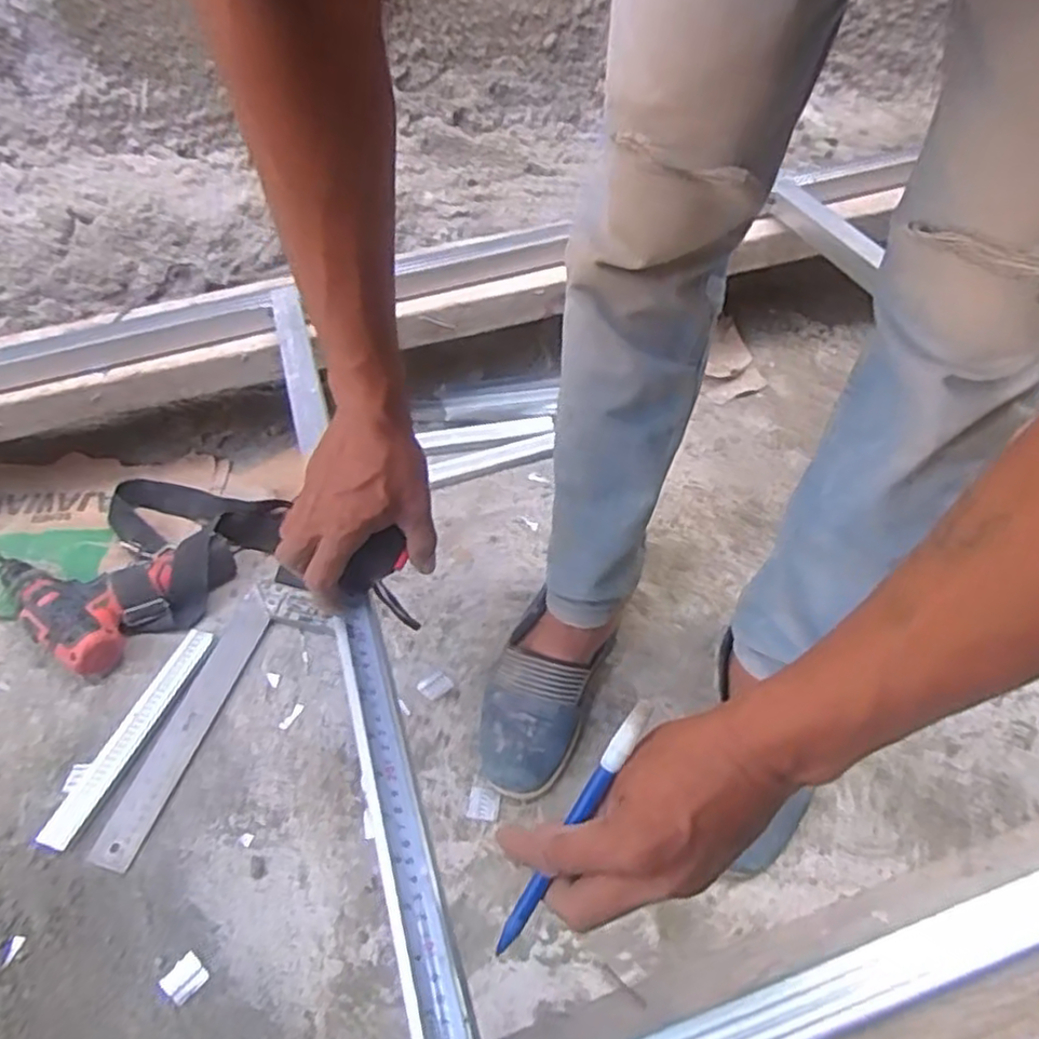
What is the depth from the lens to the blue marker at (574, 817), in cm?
36.8
